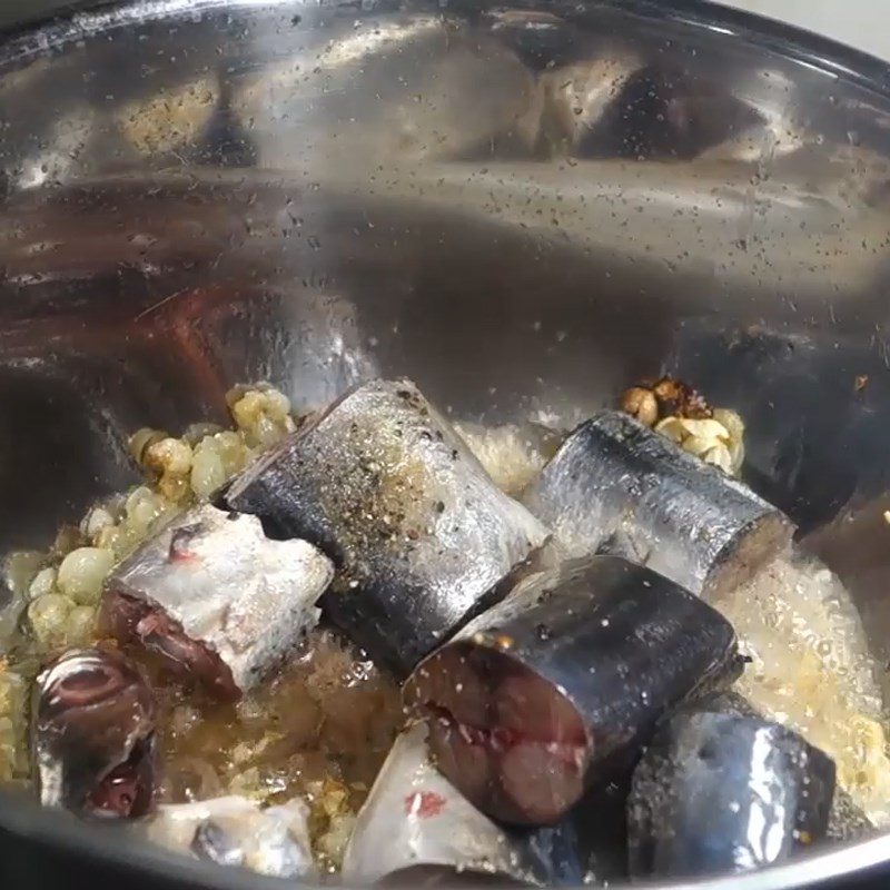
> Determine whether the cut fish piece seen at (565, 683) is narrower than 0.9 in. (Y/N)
N
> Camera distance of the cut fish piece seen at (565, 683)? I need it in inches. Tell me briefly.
Roughly 14.3 in.
